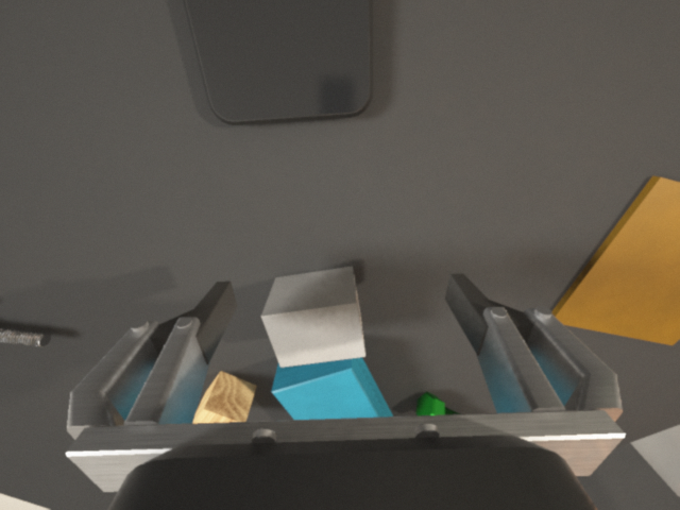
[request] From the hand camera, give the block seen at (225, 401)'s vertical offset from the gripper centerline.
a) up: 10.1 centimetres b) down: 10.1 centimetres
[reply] b) down: 10.1 centimetres
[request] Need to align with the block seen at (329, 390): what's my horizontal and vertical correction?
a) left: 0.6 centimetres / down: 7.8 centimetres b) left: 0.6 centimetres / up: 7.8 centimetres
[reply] a) left: 0.6 centimetres / down: 7.8 centimetres
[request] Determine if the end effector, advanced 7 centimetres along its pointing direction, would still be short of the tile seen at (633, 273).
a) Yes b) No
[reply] b) No
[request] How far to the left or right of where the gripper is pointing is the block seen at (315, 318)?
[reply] left: 1.2 centimetres
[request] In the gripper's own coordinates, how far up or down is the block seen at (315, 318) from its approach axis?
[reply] down: 1.7 centimetres
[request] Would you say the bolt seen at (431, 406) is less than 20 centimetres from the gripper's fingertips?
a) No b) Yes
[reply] b) Yes
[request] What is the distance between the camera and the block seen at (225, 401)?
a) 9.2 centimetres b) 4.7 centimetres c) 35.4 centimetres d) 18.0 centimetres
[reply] d) 18.0 centimetres
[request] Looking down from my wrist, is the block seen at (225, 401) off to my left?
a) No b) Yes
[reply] b) Yes
